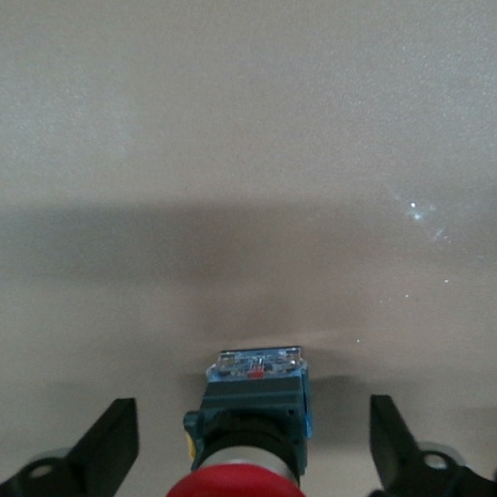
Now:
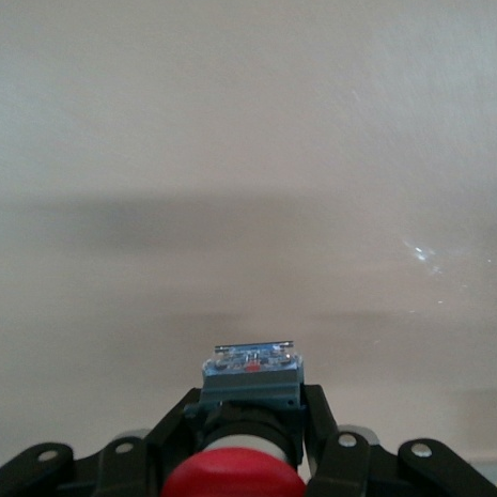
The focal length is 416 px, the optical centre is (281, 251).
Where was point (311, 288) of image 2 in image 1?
[261, 265]
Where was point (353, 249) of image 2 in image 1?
[319, 207]
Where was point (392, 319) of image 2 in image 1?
[379, 307]
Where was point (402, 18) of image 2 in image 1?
out of view
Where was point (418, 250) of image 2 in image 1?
[413, 206]
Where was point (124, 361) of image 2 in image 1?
[6, 378]
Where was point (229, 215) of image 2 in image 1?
[139, 161]
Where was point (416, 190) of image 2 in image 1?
[406, 117]
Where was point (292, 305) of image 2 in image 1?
[235, 290]
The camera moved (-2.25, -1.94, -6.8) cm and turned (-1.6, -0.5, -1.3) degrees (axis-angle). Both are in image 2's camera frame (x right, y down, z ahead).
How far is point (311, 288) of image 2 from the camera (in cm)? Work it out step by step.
In image 1: (261, 265)
Lens distortion: small
With the camera's turn undone = (261, 265) rotated by (1.6, 0.5, 1.3) degrees = (264, 253)
Parallax in x = 264 - 311 = -47 px
Pixels from centre = 264 - 281 = -17 px
Depth = (focal length * move right - pixels from centre * move ahead) / parallax = (416 * (-2.25) - (-17) * (-6.8)) / (-47) = (-936 - 115.6) / (-47) = -1051.6 / (-47) = 22.4 cm
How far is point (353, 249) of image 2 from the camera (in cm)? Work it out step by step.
In image 1: (319, 207)
Lens distortion: small
With the camera's turn undone = (319, 207) rotated by (1.6, 0.5, 1.3) degrees = (324, 196)
Parallax in y = 196 - 249 = -53 px
Pixels from centre = 196 - 251 = -55 px
Depth = (focal length * move down - pixels from centre * move ahead) / parallax = (416 * (-1.94) - (-55) * (-6.8)) / (-53) = (-807.04 - 374) / (-53) = -1181.04 / (-53) = 22.3 cm
